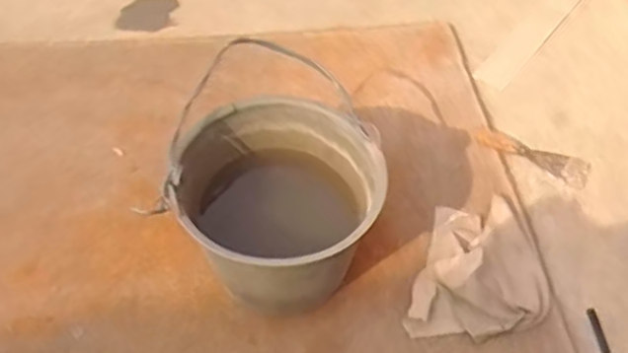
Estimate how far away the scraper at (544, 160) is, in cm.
119.0
